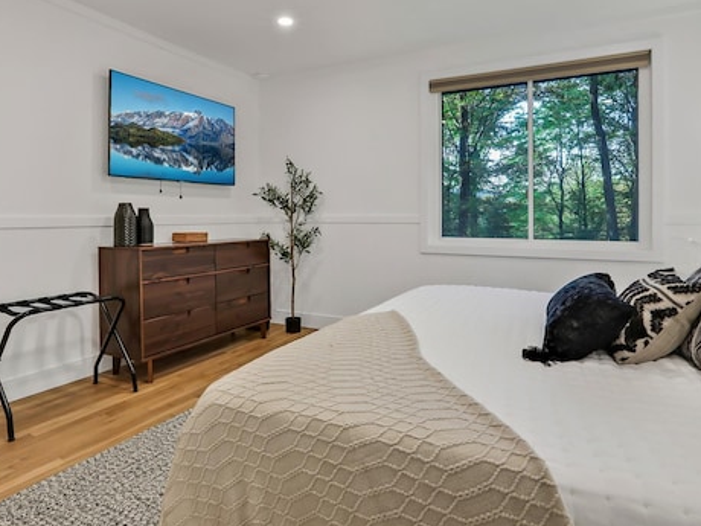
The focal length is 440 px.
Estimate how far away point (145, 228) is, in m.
3.027
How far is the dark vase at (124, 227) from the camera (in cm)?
293.0
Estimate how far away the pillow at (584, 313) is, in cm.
134.0
